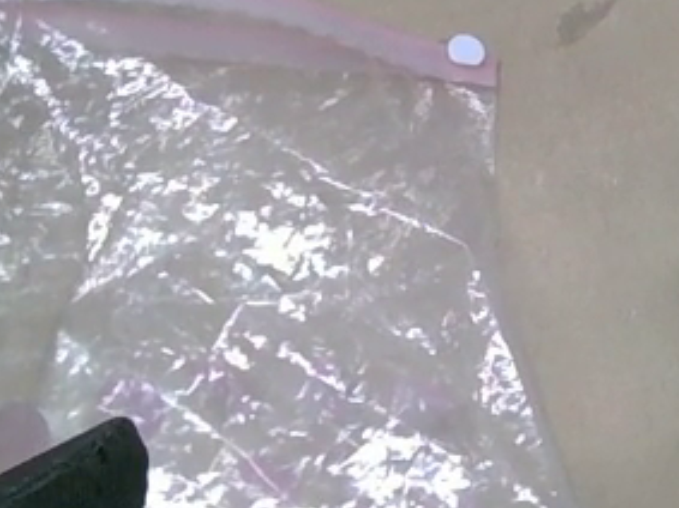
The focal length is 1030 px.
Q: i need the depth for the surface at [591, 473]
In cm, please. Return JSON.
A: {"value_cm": 38.4}
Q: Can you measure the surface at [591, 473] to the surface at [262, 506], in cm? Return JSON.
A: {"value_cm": 12.3}
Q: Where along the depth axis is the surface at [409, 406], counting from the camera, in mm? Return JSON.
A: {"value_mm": 391}
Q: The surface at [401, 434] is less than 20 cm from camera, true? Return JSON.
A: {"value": false}
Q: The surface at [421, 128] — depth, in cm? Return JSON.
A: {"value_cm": 42.6}
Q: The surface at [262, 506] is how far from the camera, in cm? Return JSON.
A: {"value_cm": 38.0}
